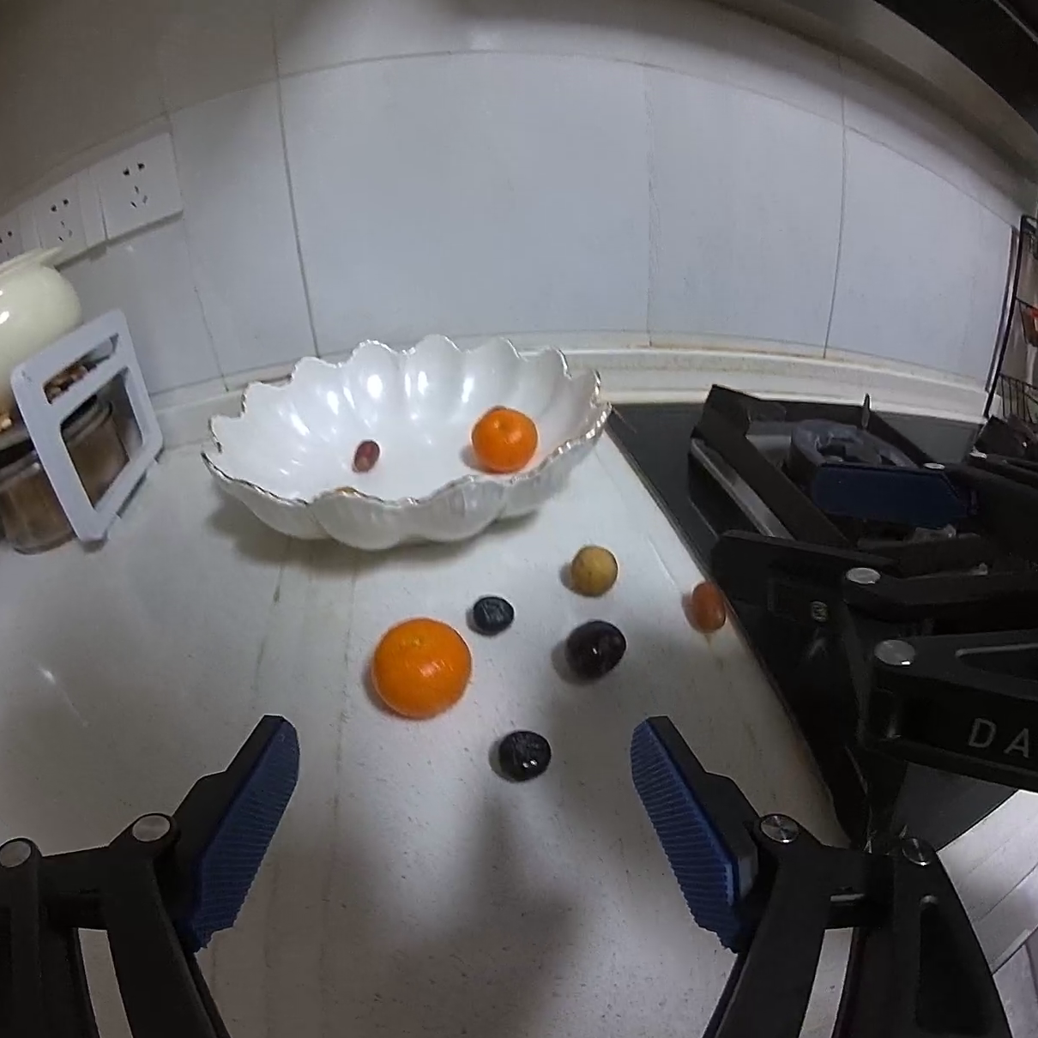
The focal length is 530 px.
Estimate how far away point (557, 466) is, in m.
0.282
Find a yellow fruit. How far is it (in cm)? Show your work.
Position in the image: (593, 569)
Opposite edges: (575, 592), (609, 550)
Size in the image = sqrt((609 - 575)^2 + (592 - 550)^2) = 54 px
True size: about 3.0 cm
Distance from the camera = focal length * true size / size in the image = 530 * 3.0 / 54 = 29.4 cm
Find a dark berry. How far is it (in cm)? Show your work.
Position in the image: (524, 756)
Opposite edges: (497, 755), (550, 755)
Size in the image = 550 - 497 = 53 px
True size: about 2.2 cm
Distance from the camera = focal length * true size / size in the image = 530 * 2.2 / 53 = 22.0 cm
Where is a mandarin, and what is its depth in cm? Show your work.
Position in the image: (505, 440)
Opposite edges: (470, 439), (538, 442)
Size in the image = sqrt((538 - 470)^2 + (442 - 439)^2) = 68 px
True size: about 4.8 cm
Distance from the camera = focal length * true size / size in the image = 530 * 4.8 / 68 = 37.4 cm
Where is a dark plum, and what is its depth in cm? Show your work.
Position in the image: (595, 650)
Opposite edges: (571, 671), (615, 627)
Size in the image = sqrt((615 - 571)^2 + (671 - 627)^2) = 62 px
True size: about 2.9 cm
Distance from the camera = focal length * true size / size in the image = 530 * 2.9 / 62 = 24.8 cm
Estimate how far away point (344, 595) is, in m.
0.305
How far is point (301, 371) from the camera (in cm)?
42.6
